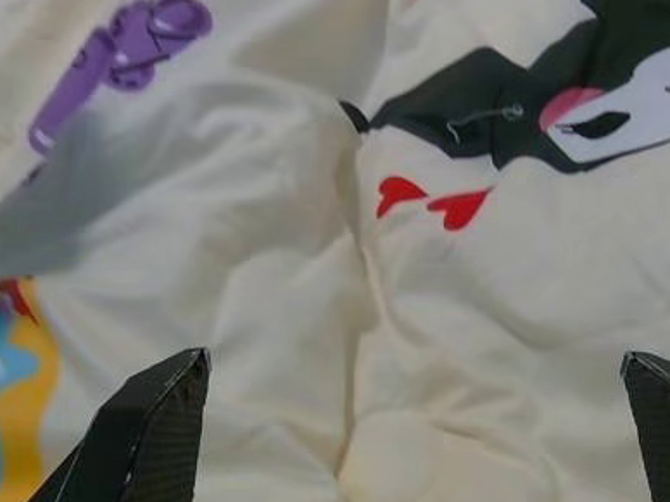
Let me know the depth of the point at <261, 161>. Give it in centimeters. 25.9 cm
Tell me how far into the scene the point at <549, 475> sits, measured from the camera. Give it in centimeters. 20.5 cm
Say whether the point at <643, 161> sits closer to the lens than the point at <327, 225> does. yes
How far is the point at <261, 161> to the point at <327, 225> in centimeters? 3.3 cm
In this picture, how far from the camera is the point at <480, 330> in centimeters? 22.4 cm
